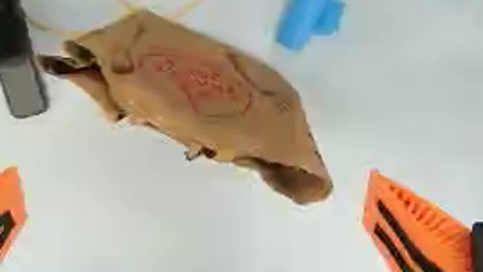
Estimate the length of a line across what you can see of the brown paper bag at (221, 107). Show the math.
True size ≈ 32.8 cm
Edges: (80, 38), (319, 155)
Apparent size = √((319 − 80)² + (155 − 38)²) = 266 px
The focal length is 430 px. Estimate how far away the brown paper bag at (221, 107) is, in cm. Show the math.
Distance from the camera = focal length × true size / apparent size = 430 × 32.8 / 266 = 53.0 cm
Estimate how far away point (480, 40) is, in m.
0.823
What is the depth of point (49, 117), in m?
0.809
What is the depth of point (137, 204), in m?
0.810
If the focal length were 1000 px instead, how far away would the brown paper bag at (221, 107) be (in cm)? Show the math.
Distance from the camera = focal length × true size / apparent size = 1000 × 32.8 / 266 = 123.3 cm
